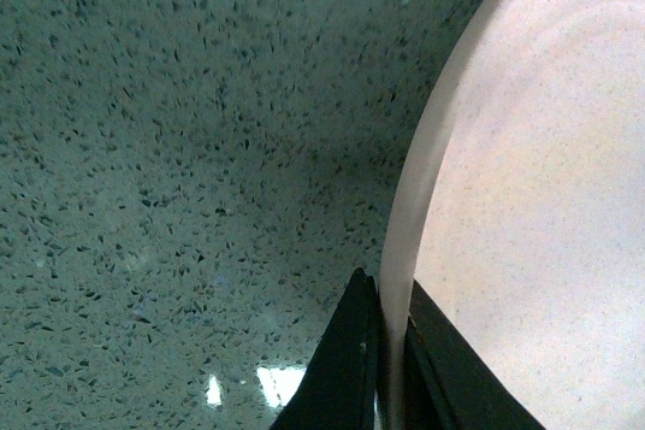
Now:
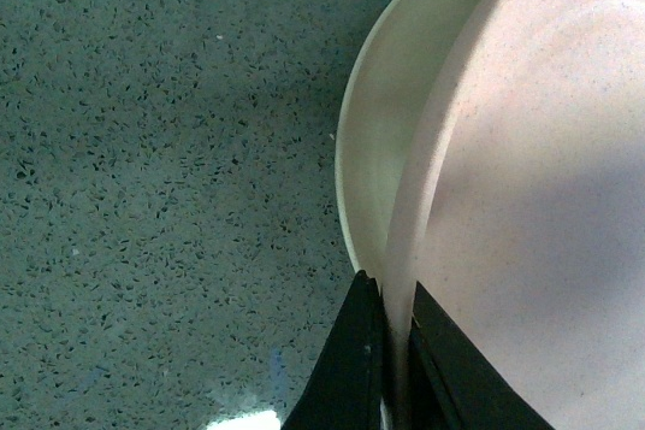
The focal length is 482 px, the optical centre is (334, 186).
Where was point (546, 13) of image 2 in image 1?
moved
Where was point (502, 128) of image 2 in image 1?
moved
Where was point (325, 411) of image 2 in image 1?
on the gripper
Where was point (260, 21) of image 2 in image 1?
out of view
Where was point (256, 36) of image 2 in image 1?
out of view
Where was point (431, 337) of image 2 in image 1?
on the gripper
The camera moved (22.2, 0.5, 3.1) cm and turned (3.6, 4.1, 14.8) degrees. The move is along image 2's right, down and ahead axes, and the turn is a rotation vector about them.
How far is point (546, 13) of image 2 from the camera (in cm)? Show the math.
Match in image 1: it moved, so can't triangulate
Depth by eye ≈ 11.8 cm
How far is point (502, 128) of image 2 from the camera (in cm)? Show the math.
Match in image 1: it moved, so can't triangulate
Depth by eye ≈ 12.2 cm
